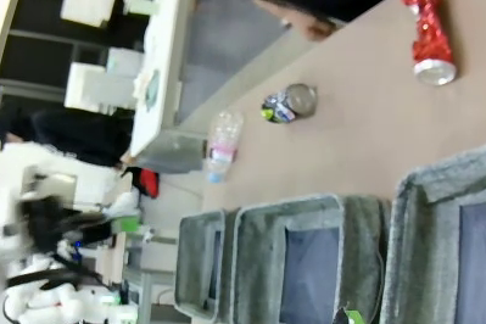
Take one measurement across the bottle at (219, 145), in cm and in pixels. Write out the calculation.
Real span ~ 6.7 cm
Edge pixels: (208, 143), (236, 150)
Apparent span = sqrt((236 - 208)**2 + (150 - 143)**2) = 29 px
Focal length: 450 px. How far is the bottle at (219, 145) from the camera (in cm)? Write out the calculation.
Depth = focal length * real span / apparent span = 450 * 6.7 / 29 = 104.0 cm
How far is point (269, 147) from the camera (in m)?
0.860
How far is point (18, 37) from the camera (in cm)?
576.2
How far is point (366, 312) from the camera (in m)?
0.493
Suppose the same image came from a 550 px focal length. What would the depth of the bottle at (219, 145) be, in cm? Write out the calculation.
Depth = focal length * real span / apparent span = 550 * 6.7 / 29 = 127.1 cm
